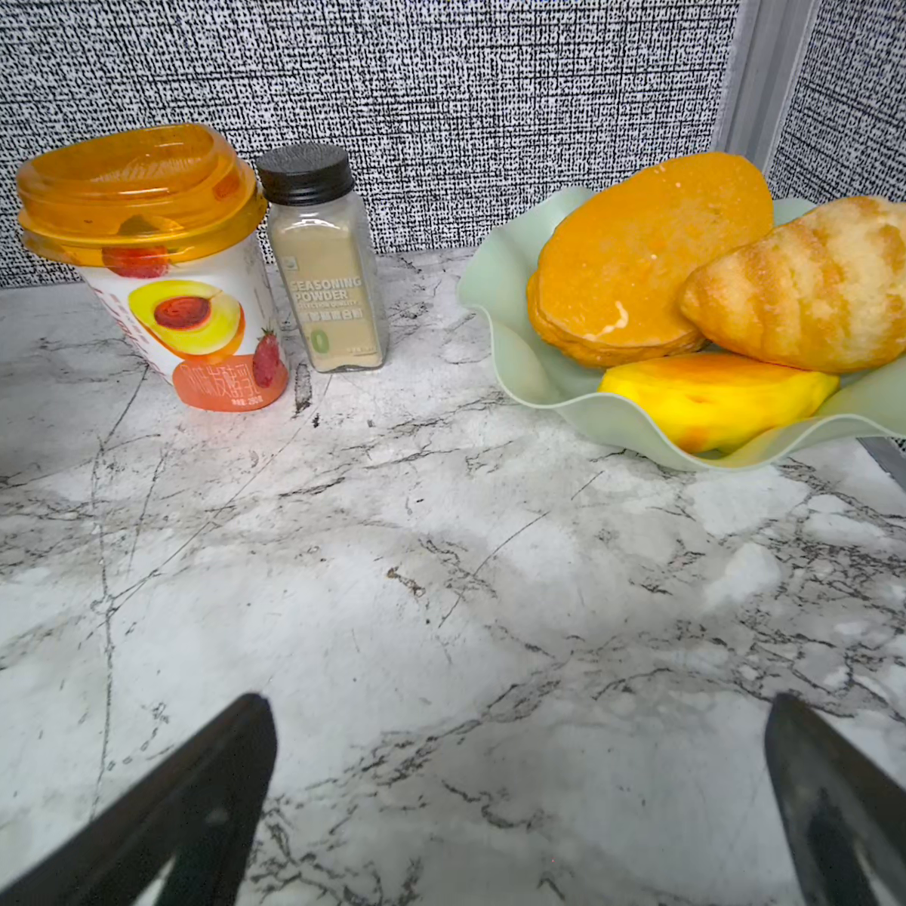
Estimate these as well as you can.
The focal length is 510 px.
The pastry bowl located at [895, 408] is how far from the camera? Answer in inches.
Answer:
It's roughly 7.9 in from the lens.
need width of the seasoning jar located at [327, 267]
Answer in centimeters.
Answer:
About 4.7 cm, judging by the image.
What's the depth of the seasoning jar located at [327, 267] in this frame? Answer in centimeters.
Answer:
That's 26.4 cm.
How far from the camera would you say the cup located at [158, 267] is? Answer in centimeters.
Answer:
21.6 cm.
